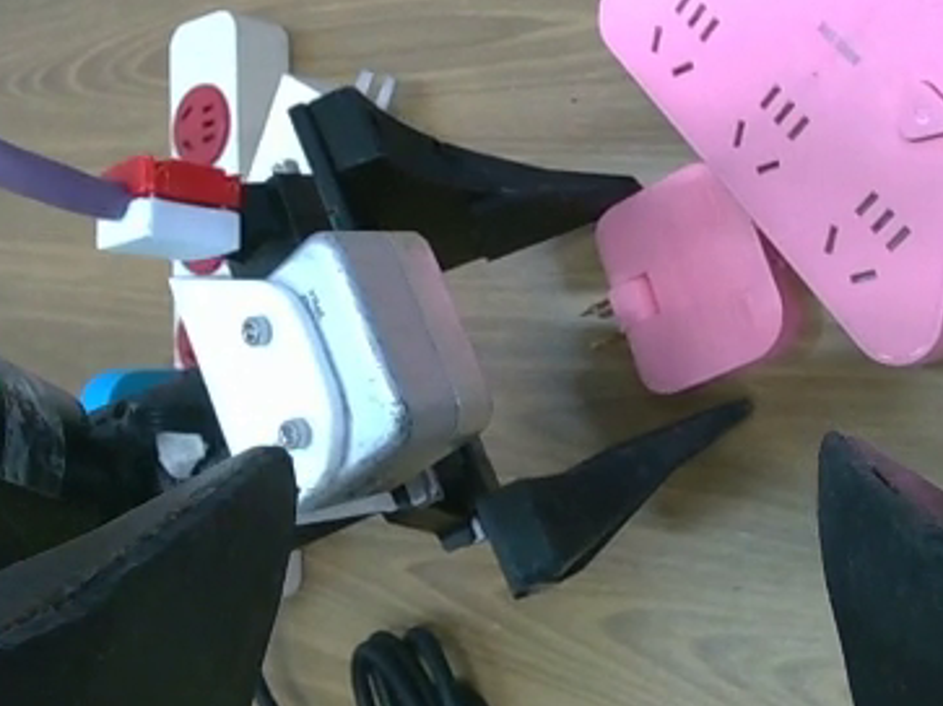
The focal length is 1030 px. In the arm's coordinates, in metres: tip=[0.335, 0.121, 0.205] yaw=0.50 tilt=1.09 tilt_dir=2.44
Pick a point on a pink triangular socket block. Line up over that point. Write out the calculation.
Pink triangular socket block: pixel (840, 48)
Spot straight below the gripper: (926, 445)
Gap right in the picture ≈ -0.003 m
Gap up in the picture ≈ 0.104 m
Picture right, in the arm's axes = (cos(yaw), sin(yaw)) = (cos(0.50), sin(0.50)) = (0.878, 0.479)
Picture up, in the arm's axes = (-sin(yaw), cos(yaw)) = (-0.479, 0.878)
Move = gap right × picture right + gap up × picture up = -0.003 × (0.878, 0.479) + 0.104 × (-0.479, 0.878) = (-0.052, 0.090) m
Target = tip + move = (0.335, 0.121) + (-0.052, 0.090) = (0.283, 0.211) m
Distance to move = √((-0.052)² + 0.090²) = 0.104 m
Lined up to begin with (within 0.02 m)? 0.104 ≥ 0.02, so no
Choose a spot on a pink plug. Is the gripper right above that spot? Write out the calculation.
Pink plug: pixel (702, 302)
Spot straight below the gripper: (926, 445)
Gap right in the picture ≈ -0.060 m
Gap up in the picture ≈ 0.044 m
Picture right, in the arm's axes = (cos(yaw), sin(yaw)) = (cos(0.50), sin(0.50)) = (0.878, 0.479)
Picture up, in the arm's axes = (-sin(yaw), cos(yaw)) = (-0.479, 0.878)
Move = gap right × picture right + gap up × picture up = -0.060 × (0.878, 0.479) + 0.044 × (-0.479, 0.878) = (-0.074, 0.010) m
Target = tip + move = (0.335, 0.121) + (-0.074, 0.010) = (0.261, 0.131) m
Distance to move = √((-0.074)² + 0.010²) = 0.075 m
Lined up (within 0.02 m)? 0.075 ≥ 0.02, so no
